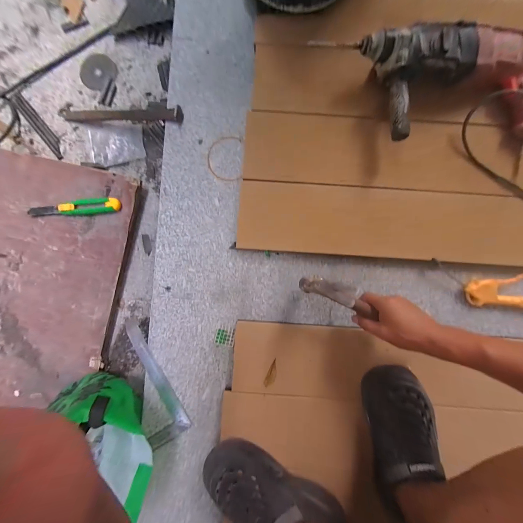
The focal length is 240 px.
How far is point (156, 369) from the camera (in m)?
0.520
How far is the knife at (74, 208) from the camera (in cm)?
56.5
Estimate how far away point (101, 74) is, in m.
0.619
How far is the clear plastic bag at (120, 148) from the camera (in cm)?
61.4
